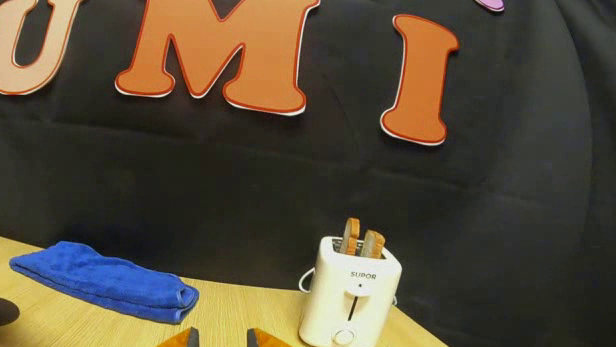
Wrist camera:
At what distance from the camera does the spot at (296, 37) appear? Roughly is fine. Answer in a sentence.
It's roughly 22 inches from the lens.
Where along the depth axis is the spot at (161, 39), counting from the camera? Roughly is fine. Tell me briefly.
Roughly 21 inches.
which is deeper the spot at (166, 299) or the spot at (9, 224)
Answer in a sentence.
The spot at (9, 224), it's more distant.
Estimate depth: the spot at (431, 124). Roughly is fine. Tell me briefly.
Roughly 24 inches.
Tell me the distance from the viewpoint to the spot at (26, 235). Roughly is fine. Tell me briefly.
Approximately 20 inches.
Report the depth value at the spot at (167, 286). Roughly is fine. Answer in a sentence.
The spot at (167, 286) sits about 19 inches away.
Work out how far the spot at (26, 235) is from the spot at (9, 224). Roughly is fine. Answer in a sentence.
The distance is about 2 inches.
